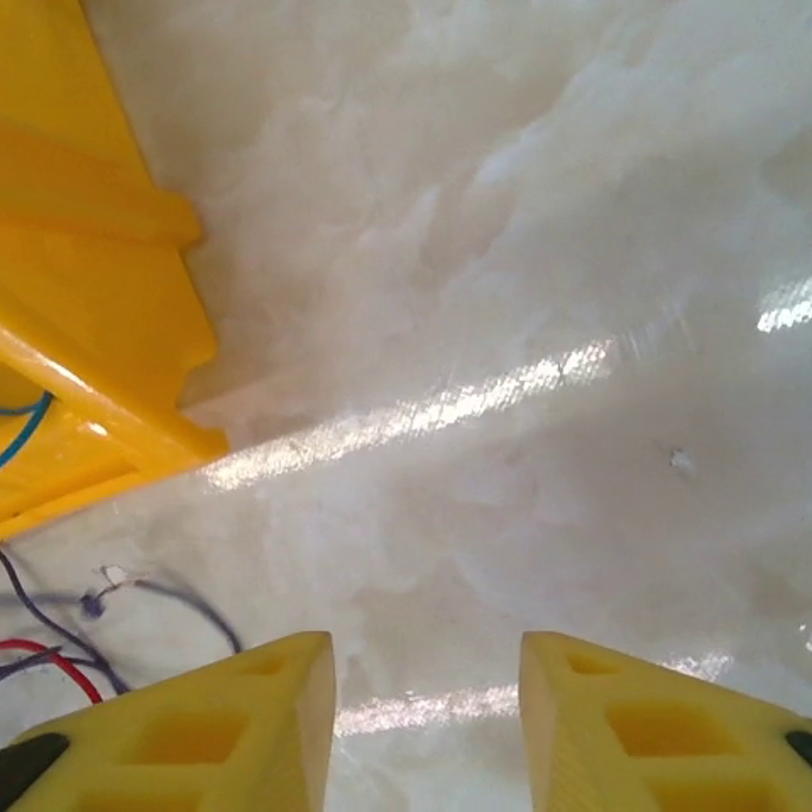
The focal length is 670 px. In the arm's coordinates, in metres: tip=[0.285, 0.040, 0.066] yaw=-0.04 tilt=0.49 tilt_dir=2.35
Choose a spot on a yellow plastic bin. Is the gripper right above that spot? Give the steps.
Yellow plastic bin: pixel (34, 241)
Going straight down, the gripper lands at: (519, 542)
Gap right in the picture ≈ -0.073 m
Gap up in the picture ≈ 0.061 m
Picture right, in the arm's axes = (cos(yaw), sin(yaw)) = (cos(-0.04), sin(-0.04)) = (0.999, -0.040)
Picture up, in the arm's axes = (-sin(yaw), cos(yaw)) = (0.040, 0.999)
Move = gap right * picture right + gap up * picture up = -0.073 * (0.999, -0.040) + 0.061 * (0.040, 0.999) = (-0.070, 0.064) m
Goal = tip + move = (0.285, 0.040) + (-0.070, 0.064) = (0.215, 0.104) m
Length of the move = sqrt((-0.070)^2 + 0.064^2) = 0.095 m
Lined up (within 0.02 m)? 0.095 >= 0.02, so no
